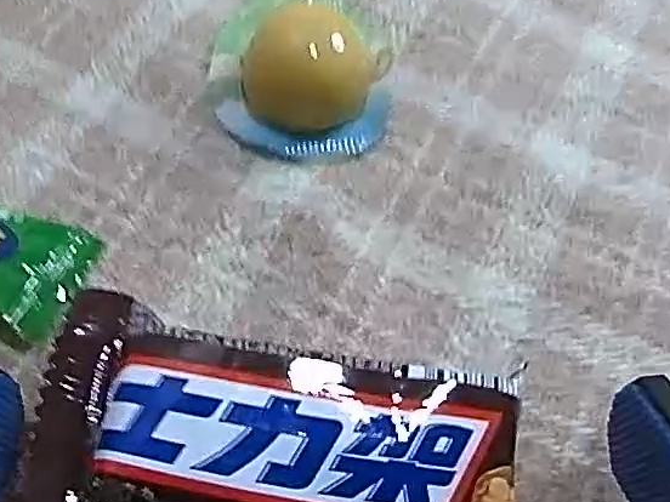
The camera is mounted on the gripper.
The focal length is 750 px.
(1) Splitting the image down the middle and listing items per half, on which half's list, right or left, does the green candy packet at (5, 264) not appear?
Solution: Right.
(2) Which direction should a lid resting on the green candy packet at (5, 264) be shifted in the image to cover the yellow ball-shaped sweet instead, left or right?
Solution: Right.
